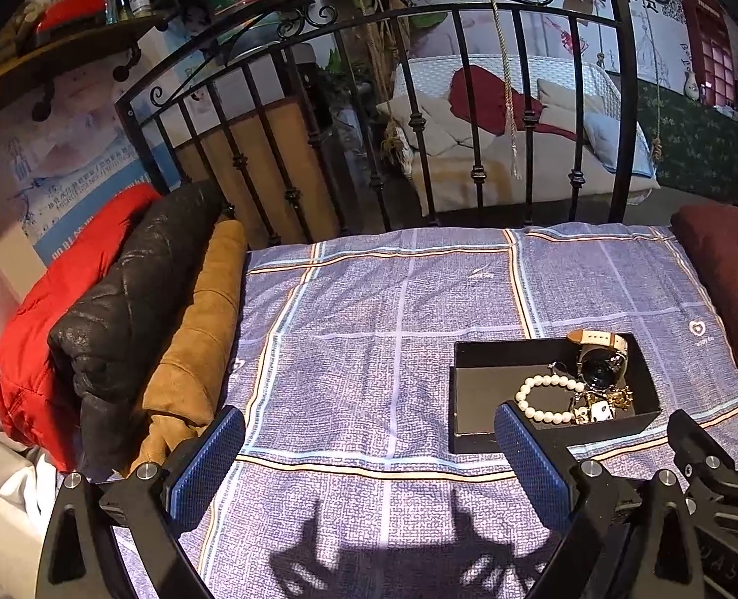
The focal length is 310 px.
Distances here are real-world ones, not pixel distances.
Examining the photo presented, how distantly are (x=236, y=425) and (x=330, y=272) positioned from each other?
0.375 m

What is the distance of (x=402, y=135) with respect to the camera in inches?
45.18

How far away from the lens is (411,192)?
1.178m

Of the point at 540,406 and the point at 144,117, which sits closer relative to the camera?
the point at 540,406

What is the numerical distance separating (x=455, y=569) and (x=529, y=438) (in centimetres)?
17.3

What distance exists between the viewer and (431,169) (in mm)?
1078

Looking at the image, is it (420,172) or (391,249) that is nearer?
(391,249)

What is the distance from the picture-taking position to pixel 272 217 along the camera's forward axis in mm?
820

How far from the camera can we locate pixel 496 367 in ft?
0.962

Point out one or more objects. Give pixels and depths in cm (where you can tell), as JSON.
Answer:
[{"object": "shelf", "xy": [67, 40]}, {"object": "black box", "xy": [503, 365], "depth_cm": 29.1}]

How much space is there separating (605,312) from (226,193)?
0.910 meters

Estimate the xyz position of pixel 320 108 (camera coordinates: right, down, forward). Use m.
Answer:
(-0.197, -0.787, 1.099)

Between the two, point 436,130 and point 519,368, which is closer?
point 519,368

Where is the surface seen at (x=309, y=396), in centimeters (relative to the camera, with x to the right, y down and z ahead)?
(-6.2, 9.9, 30.6)

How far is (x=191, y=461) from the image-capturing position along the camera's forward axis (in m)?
0.069

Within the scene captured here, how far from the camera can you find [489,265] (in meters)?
0.385

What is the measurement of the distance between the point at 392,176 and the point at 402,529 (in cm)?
130.8

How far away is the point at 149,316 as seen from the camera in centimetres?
27.1
